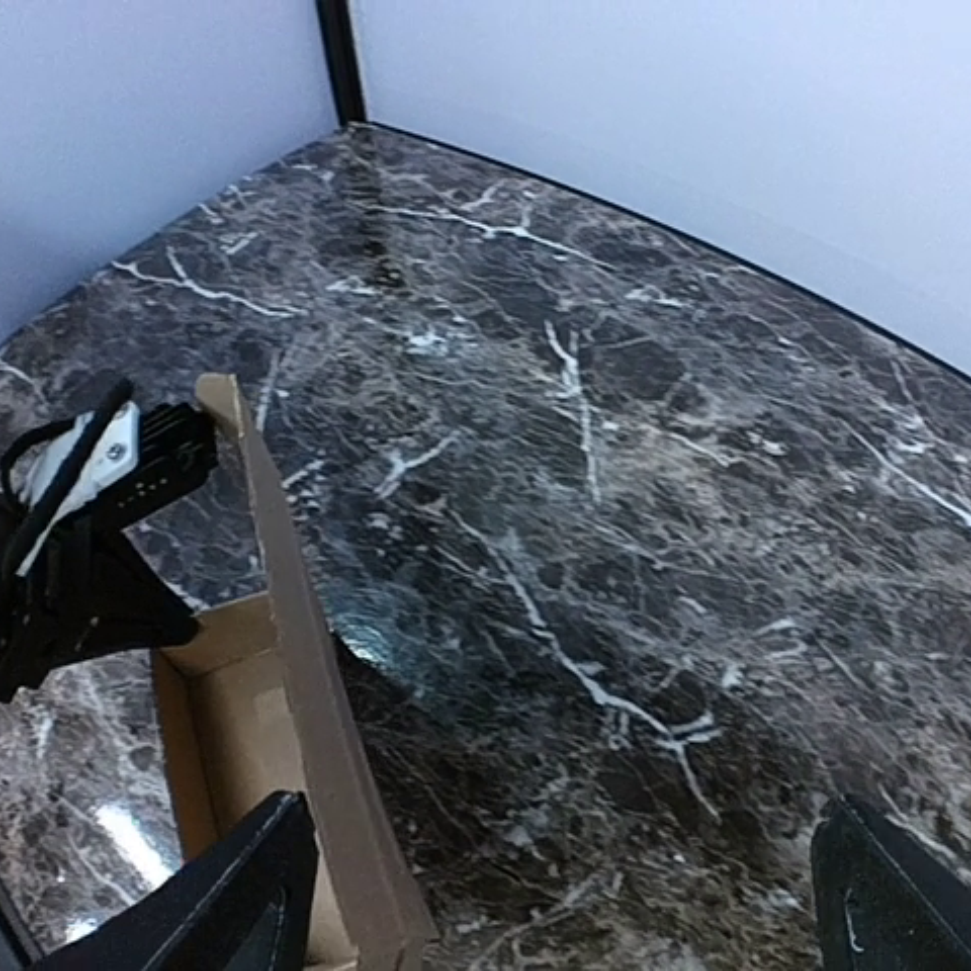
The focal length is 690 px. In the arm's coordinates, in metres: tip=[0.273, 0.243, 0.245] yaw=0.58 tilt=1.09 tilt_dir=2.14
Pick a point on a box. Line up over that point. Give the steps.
Box: pixel (253, 713)
Going straight down, the gripper lands at: (555, 904)
Offset right in the image: about -0.160 m
Offset up in the image: about 0.087 m
Image right, in the arm's axes = (cos(yaw), sin(yaw)) = (cos(0.58), sin(0.58)) = (0.836, 0.548)
Image up, in the arm's axes = (-sin(yaw), cos(yaw)) = (-0.548, 0.836)
Move = offset right * image right + offset up * image up = -0.160 * (0.836, 0.548) + 0.087 * (-0.548, 0.836) = (-0.181, -0.015) m
Target = tip + move = (0.273, 0.243) + (-0.181, -0.015) = (0.092, 0.228) m
Distance to move = sqrt((-0.181)^2 + (-0.015)^2) = 0.182 m
Lined up to begin with (within 0.02 m)? 0.182 >= 0.02, so no
